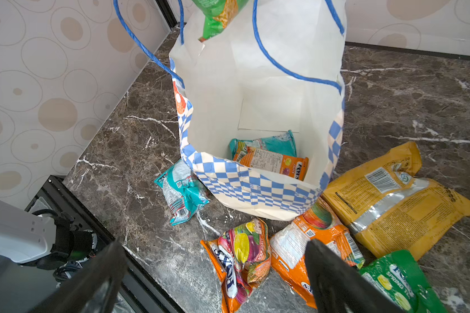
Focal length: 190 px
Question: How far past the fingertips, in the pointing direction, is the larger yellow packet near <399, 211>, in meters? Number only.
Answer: 0.171

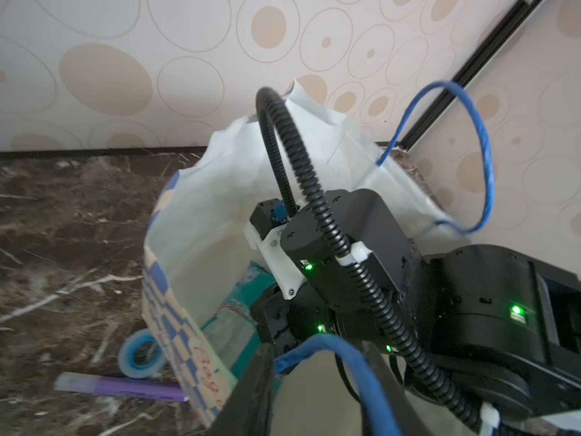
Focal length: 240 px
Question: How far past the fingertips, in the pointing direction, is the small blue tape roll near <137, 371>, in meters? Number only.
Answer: 0.114

